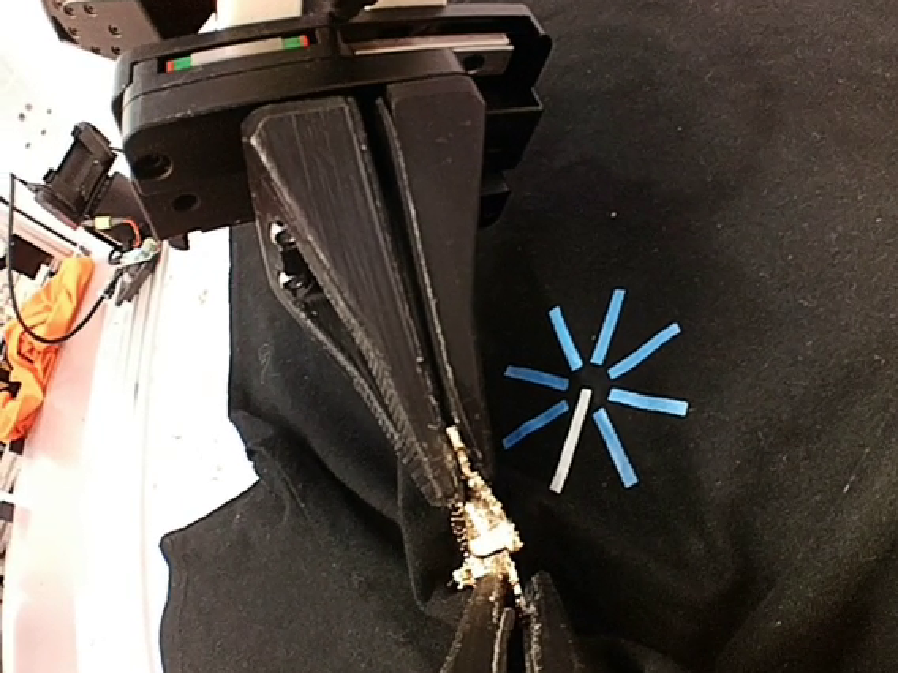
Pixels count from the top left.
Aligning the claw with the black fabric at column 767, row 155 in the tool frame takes 7.0 centimetres to the right and 7.1 centimetres up.
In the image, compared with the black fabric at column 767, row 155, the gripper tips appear lower.
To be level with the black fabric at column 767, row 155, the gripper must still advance 7.5 centimetres.
